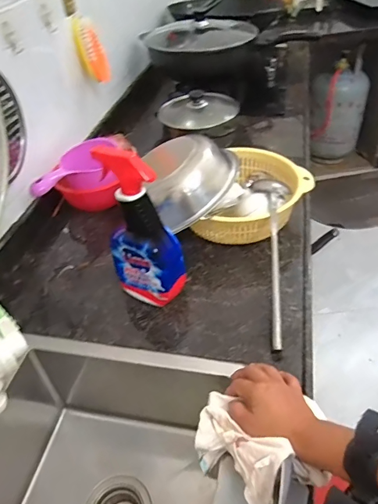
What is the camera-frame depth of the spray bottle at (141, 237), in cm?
63.5
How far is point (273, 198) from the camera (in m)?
0.670
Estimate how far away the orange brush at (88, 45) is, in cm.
103.5
